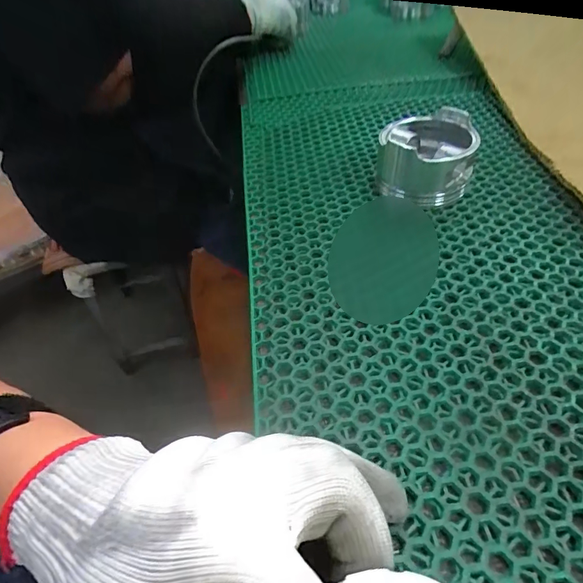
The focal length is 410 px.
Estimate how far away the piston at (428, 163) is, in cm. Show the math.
Endpoints: (377, 156), (476, 155)
Actual size: about 8.5 cm
Apparent size = sqrt((476 - 377)^2 + (156 - 155)^2) = 99 px
Distance from the camera = focal length * actual size / apparent size = 410 * 8.5 / 99 = 35.2 cm
